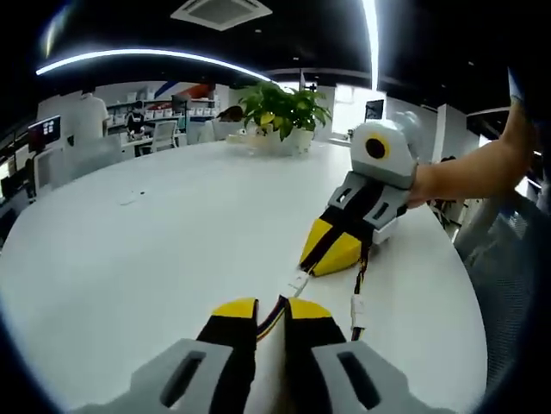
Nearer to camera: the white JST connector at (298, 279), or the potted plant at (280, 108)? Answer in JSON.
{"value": "white JST connector"}
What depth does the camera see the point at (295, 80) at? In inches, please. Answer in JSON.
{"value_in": 190.9}
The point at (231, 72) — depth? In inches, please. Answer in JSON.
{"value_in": 179.9}
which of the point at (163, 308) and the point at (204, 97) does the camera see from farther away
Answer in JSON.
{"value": "point at (204, 97)"}
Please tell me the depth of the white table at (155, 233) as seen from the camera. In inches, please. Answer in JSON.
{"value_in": 7.7}
